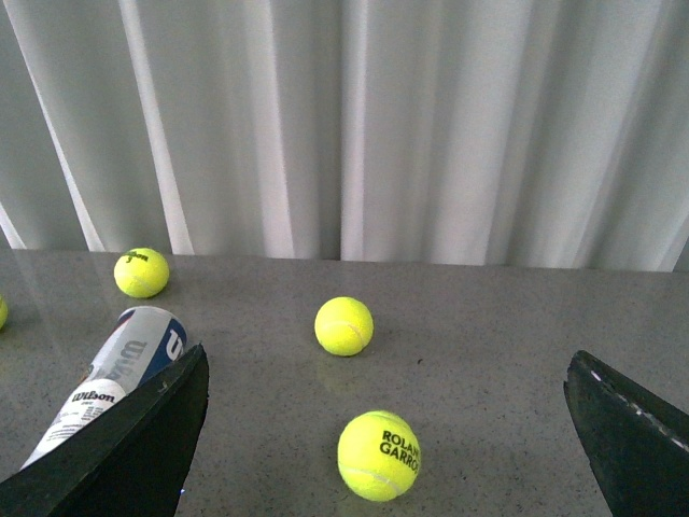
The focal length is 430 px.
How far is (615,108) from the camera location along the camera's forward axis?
563 millimetres

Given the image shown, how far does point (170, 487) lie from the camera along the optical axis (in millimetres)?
84

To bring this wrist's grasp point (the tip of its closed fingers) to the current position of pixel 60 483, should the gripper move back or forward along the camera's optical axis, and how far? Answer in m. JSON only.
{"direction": "back", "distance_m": 0.041}

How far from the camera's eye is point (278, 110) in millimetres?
578

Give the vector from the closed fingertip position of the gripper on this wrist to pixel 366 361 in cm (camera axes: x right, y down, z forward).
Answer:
(1.8, 9.2, 40.2)

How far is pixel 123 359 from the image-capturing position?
397 mm

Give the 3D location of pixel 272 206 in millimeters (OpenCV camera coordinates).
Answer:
(-113, -91, 676)

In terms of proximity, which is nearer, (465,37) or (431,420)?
(431,420)

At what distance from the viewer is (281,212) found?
67.2 cm

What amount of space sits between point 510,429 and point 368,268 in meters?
0.342

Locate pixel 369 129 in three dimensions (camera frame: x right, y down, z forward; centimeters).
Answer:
(3.4, -18.3, 58.4)

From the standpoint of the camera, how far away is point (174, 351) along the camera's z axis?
0.445 metres

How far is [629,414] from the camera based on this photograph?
0.260 ft

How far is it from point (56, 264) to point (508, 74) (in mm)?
749

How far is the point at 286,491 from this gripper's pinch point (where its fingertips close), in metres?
0.317

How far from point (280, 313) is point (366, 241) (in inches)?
7.44

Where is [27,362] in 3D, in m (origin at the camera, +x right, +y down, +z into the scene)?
(-0.377, 0.117, 0.503)

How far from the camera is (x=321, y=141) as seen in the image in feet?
2.083

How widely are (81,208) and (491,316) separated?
649 mm

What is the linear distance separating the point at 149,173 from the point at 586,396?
0.720m

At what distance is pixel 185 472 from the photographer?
90 mm

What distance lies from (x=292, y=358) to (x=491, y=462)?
0.241 meters

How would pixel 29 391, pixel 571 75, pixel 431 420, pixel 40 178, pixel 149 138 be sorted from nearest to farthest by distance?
1. pixel 431 420
2. pixel 29 391
3. pixel 571 75
4. pixel 149 138
5. pixel 40 178

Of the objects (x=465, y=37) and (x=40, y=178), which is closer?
(x=465, y=37)

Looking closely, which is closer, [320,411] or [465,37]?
[320,411]

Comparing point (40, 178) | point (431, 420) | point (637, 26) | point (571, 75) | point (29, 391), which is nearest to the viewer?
point (431, 420)

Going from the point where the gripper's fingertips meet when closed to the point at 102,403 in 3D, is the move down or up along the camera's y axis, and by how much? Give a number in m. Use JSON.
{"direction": "down", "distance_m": 0.090}
